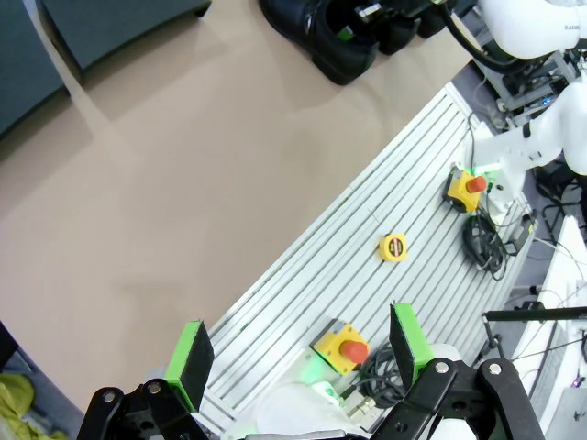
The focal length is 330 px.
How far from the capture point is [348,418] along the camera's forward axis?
1.671 ft

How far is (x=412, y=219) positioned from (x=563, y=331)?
68.9 cm

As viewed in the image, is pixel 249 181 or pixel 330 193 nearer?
pixel 249 181

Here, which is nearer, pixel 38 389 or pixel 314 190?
pixel 314 190

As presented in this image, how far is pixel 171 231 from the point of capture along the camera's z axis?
40.6 cm

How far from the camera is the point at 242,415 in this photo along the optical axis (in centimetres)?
52.6

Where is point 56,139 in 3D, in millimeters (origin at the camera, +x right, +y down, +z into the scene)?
(-323, -115, 358)

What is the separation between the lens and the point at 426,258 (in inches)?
28.71

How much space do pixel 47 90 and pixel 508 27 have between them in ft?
1.865

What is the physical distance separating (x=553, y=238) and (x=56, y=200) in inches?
126.49

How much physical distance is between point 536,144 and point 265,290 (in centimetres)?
69.9

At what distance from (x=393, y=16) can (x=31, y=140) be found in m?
0.618

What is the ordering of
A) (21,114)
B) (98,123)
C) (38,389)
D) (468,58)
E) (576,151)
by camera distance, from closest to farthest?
(21,114) < (98,123) < (576,151) < (468,58) < (38,389)

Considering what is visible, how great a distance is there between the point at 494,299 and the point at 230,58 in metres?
0.870

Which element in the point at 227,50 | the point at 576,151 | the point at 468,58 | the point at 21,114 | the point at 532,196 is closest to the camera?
the point at 21,114

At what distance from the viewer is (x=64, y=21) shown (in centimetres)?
30.1

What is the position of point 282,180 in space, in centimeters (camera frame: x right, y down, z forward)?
(-1.9, -6.4, 47.3)

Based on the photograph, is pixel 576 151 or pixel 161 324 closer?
pixel 161 324

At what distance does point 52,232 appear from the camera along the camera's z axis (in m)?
0.346

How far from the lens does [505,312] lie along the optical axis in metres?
0.562

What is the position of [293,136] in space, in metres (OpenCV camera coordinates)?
(-0.004, -0.134, 0.490)

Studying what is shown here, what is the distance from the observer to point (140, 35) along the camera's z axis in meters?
0.360

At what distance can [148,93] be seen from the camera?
415mm
